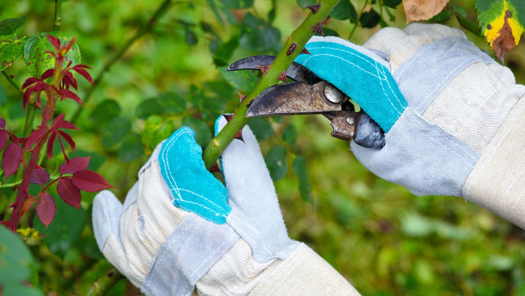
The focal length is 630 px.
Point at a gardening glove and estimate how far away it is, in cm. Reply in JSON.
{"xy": [208, 228], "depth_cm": 52.0}
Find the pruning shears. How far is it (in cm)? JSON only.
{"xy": [311, 102], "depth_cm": 52.1}
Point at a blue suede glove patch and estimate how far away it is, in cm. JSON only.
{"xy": [357, 79], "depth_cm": 51.9}
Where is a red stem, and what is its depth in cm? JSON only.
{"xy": [37, 149], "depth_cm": 44.4}
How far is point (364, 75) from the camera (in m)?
0.519
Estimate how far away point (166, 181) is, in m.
0.538
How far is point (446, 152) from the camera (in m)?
0.507
